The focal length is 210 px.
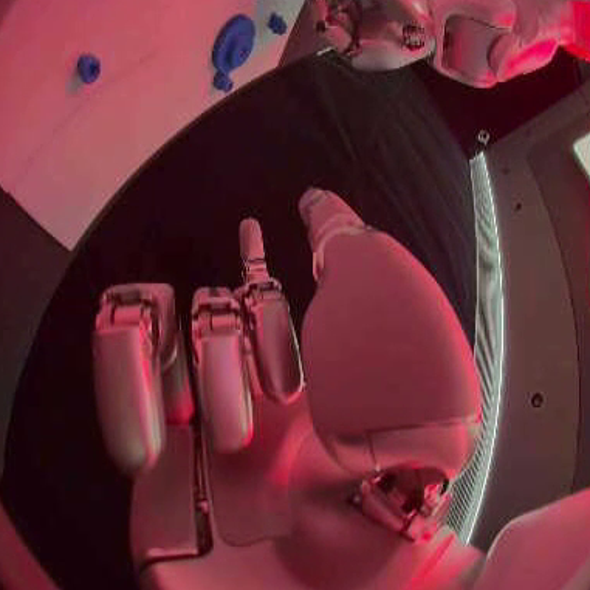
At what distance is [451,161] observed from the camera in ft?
4.90

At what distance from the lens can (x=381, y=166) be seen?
0.93m

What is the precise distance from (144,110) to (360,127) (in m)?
1.04

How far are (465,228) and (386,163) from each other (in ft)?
3.57

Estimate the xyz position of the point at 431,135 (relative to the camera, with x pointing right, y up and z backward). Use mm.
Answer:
(1195, 1100, -1364)

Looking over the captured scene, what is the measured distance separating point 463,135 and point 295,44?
2.88 metres

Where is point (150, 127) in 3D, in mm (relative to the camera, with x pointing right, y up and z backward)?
(-155, 135, -161)

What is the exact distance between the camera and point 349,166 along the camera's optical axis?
810 mm

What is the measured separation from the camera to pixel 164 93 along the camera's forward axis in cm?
14.4

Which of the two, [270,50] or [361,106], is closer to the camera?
[270,50]

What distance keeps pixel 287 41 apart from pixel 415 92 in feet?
6.74

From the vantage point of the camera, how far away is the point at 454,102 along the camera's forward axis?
1.59 meters

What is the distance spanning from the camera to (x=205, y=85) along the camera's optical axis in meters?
0.19

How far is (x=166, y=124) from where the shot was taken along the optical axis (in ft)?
0.59

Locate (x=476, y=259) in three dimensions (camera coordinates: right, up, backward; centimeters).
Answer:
(163.5, 21.8, -144.1)

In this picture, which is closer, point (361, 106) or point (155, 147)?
point (155, 147)

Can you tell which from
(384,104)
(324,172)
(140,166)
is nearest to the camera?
(140,166)

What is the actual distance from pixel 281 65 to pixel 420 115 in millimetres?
1767

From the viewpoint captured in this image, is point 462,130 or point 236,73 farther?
point 462,130

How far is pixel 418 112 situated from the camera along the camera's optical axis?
1.32m

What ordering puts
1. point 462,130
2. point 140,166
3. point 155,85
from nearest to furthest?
point 155,85 < point 140,166 < point 462,130

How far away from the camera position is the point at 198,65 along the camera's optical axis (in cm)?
15.3

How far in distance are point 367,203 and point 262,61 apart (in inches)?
27.86
